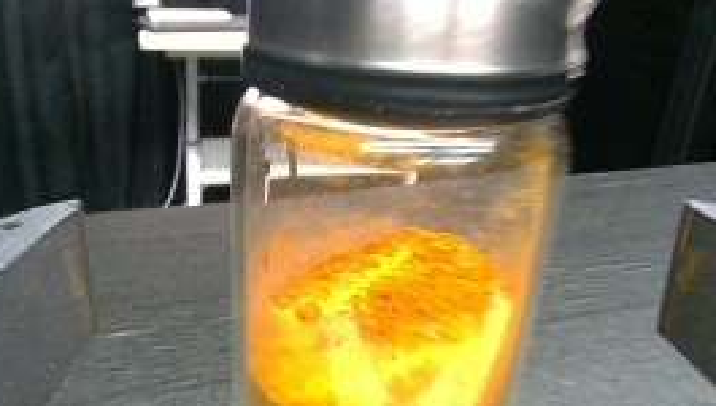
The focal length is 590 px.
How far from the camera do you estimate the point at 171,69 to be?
191.8 cm

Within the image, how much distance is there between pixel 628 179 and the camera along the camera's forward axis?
0.44m

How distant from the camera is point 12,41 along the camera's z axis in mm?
1691

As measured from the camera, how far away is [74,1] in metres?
1.73

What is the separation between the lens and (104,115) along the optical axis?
74.28 inches

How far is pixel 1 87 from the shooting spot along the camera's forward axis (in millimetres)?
1733

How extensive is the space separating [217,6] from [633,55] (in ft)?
3.94

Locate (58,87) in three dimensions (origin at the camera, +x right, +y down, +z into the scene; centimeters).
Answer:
(-96.7, -37.0, 181.2)

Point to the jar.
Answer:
(395,269)

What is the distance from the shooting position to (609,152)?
1.35m

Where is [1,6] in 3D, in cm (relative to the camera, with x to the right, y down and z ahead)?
(-106.6, -58.6, 165.7)

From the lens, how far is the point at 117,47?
5.989 ft
